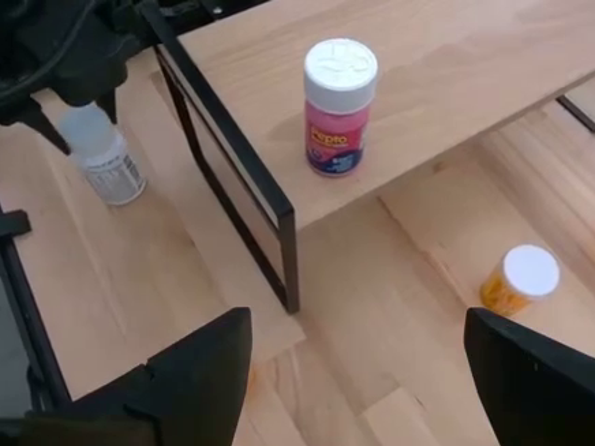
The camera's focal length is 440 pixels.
Rotate the picture so its right edge becomes the top. Is the white-capped bottle near column 89, row 131 now above or below the pink bottle near column 341, row 60?
Below.
A bar sliding in from the right side of the image would reach which one last, the white-capped bottle near column 89, row 131 or the pink bottle near column 341, row 60?
The white-capped bottle.
